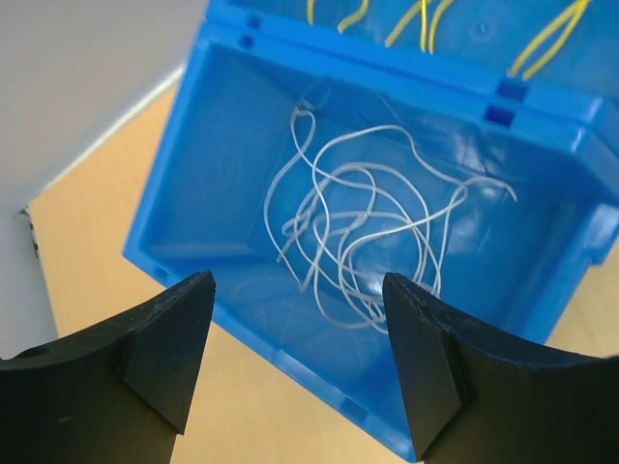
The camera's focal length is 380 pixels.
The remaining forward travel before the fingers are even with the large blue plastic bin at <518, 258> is 57 mm.
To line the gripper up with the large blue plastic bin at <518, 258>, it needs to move 136 mm to the right.
